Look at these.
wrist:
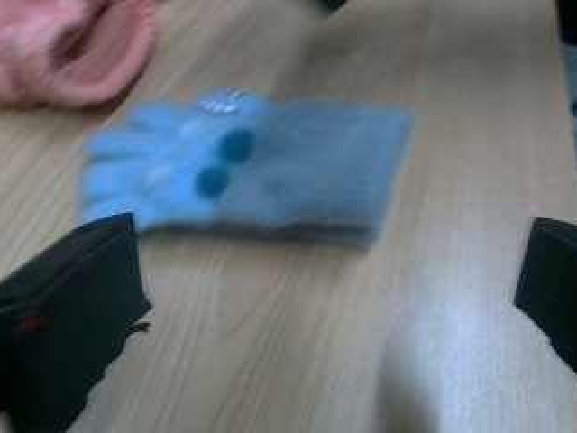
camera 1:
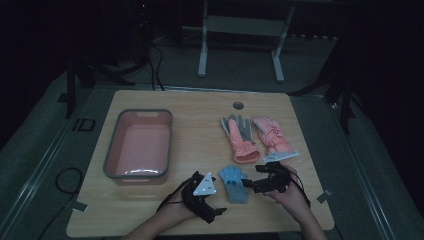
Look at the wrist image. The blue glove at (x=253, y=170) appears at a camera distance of 6 in.
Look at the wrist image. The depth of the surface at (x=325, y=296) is 6 in.
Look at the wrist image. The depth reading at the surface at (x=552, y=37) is 9 in.
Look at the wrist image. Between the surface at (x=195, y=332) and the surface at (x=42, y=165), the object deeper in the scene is the surface at (x=42, y=165).
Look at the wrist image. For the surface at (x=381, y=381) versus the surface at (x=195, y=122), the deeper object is the surface at (x=195, y=122).
